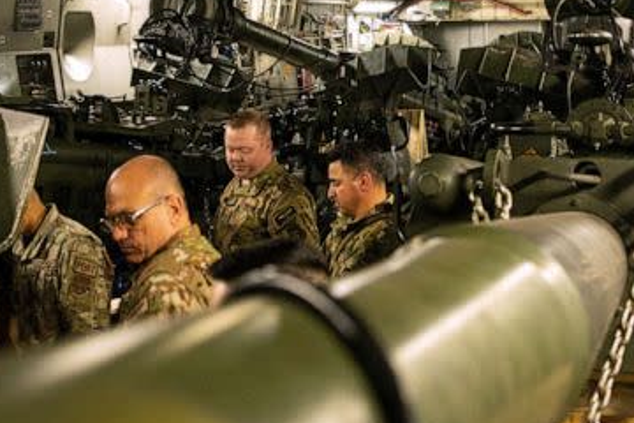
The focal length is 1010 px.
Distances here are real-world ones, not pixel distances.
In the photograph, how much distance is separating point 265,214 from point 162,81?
4.83 m

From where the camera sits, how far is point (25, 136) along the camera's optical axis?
3.40 meters

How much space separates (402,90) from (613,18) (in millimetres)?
5504

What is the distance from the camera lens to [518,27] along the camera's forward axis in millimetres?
22804

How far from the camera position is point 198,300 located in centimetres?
360

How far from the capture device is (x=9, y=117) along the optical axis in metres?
3.43

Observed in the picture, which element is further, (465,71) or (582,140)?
(465,71)

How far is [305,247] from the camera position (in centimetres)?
310

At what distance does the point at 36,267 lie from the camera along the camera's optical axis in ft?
13.3

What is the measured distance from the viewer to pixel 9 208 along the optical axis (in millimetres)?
3310

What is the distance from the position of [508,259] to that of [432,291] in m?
0.26

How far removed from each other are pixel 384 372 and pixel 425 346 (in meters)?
0.14

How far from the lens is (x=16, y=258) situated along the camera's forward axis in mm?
4100

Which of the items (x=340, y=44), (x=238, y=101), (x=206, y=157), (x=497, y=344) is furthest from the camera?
(x=340, y=44)

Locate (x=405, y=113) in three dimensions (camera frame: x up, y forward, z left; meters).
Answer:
(0.98, 10.16, -0.89)

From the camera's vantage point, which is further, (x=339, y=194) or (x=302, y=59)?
(x=302, y=59)

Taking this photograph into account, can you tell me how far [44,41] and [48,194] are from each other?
4.74 metres

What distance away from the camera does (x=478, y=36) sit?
23.1m

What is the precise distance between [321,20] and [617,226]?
1655cm

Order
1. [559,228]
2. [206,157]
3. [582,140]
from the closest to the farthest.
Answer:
1. [559,228]
2. [582,140]
3. [206,157]

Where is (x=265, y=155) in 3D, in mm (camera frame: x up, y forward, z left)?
(304, 5553, 284)

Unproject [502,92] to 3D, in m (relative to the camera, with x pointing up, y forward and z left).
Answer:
(1.39, 11.82, -2.18)

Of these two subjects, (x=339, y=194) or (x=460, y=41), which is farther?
(x=460, y=41)
